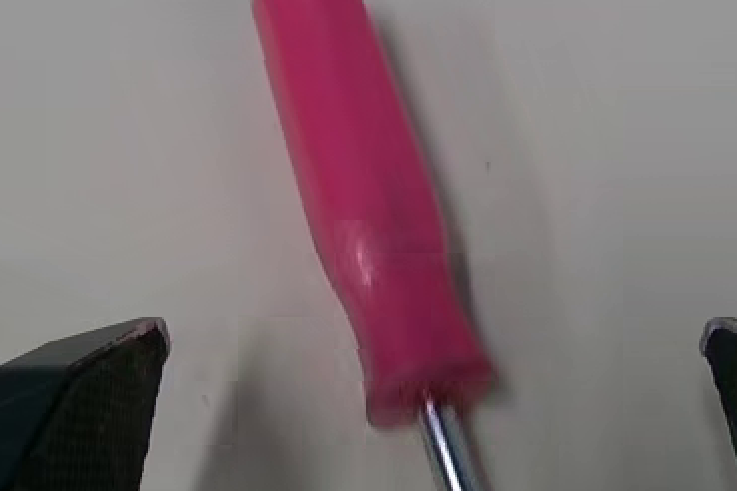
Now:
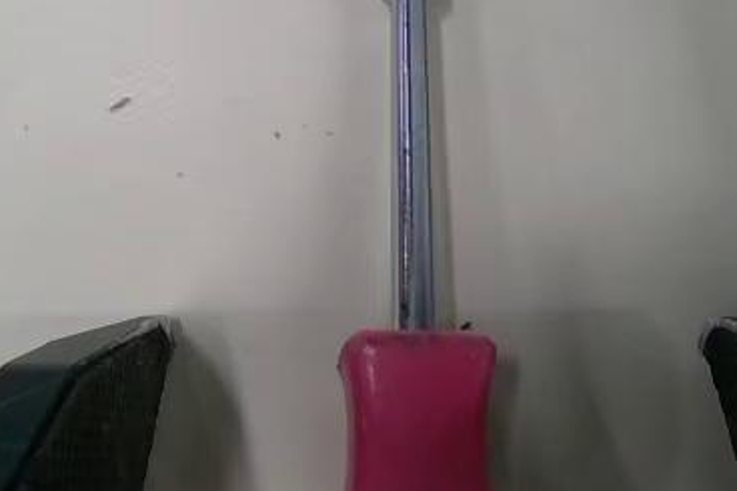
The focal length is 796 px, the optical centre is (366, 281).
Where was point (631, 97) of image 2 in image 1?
out of view
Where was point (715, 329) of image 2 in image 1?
on the gripper
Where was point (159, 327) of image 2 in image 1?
on the gripper
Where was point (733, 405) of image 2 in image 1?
on the gripper
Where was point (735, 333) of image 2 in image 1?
on the gripper
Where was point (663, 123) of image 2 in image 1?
out of view
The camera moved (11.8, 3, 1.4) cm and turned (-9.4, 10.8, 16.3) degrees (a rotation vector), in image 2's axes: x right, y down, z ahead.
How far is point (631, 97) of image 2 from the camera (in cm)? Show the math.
In image 1: out of view, so can't triangulate
Depth ≈ 11.5 cm
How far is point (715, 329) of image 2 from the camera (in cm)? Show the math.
In image 1: it moves with the camera, so can't triangulate
Depth ≈ 10.0 cm
